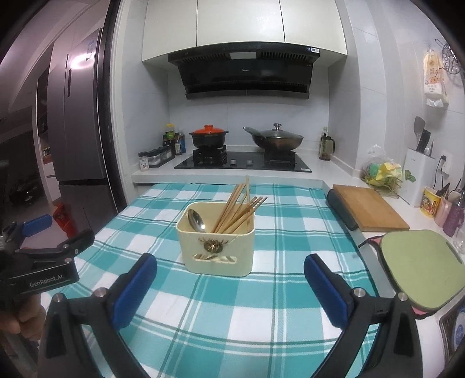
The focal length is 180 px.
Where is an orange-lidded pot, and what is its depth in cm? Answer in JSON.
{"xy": [208, 135], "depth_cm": 98.9}
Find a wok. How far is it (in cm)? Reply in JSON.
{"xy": [276, 138], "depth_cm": 88.2}
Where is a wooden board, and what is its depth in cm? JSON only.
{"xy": [369, 208], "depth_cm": 46.1}
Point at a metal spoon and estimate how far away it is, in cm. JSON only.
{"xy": [196, 219], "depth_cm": 42.4}
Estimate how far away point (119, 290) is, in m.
0.069
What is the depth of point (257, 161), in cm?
101.3
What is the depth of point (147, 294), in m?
0.326
